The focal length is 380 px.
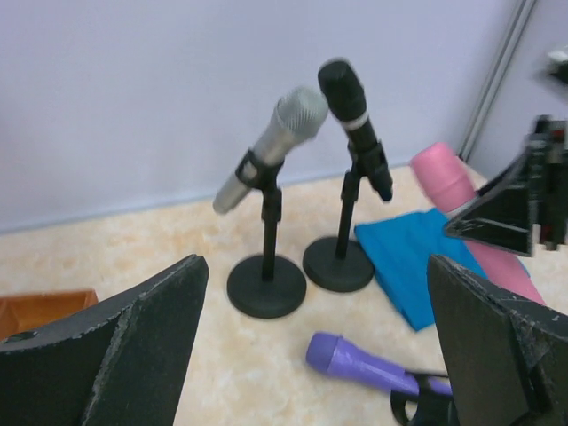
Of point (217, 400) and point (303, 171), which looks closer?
point (217, 400)

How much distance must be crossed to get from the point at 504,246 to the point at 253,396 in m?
0.31

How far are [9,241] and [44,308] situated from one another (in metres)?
0.19

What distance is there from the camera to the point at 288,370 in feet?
1.51

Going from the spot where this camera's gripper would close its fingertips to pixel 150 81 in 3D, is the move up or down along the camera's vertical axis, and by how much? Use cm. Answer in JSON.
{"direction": "up", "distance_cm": 21.5}

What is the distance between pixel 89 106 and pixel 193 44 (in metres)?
0.17

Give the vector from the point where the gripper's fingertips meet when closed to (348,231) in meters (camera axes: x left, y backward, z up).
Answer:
(-0.081, -0.404, -0.007)

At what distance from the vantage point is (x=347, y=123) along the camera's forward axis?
431 millimetres

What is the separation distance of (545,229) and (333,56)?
497 mm

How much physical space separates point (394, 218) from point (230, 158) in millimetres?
319

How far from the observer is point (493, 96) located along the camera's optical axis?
85.7cm

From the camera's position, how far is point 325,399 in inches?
17.11

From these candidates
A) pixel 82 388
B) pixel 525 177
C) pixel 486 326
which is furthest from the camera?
pixel 525 177

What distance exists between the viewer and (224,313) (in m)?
0.52

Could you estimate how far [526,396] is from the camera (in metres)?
0.08

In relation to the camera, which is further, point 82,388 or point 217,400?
point 217,400

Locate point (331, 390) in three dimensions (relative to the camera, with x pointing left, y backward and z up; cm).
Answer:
(-5.6, -44.5, -20.8)

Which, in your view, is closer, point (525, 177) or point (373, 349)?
point (525, 177)

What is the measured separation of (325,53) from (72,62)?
0.39 m

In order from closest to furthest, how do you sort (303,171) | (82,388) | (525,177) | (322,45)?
(82,388) → (525,177) → (322,45) → (303,171)

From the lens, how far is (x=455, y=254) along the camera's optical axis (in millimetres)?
617

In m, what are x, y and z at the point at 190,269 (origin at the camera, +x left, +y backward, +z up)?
(0.031, -0.133, -0.019)

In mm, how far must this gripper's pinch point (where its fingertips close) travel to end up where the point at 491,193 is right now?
238

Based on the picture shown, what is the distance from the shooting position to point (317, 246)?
0.61 metres

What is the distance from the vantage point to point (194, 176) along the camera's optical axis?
714mm

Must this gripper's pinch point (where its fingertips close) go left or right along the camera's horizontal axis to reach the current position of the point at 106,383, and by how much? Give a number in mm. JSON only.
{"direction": "left", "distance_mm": 49}

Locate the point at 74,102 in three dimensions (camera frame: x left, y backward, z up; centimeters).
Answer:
(29.6, -56.6, 15.6)
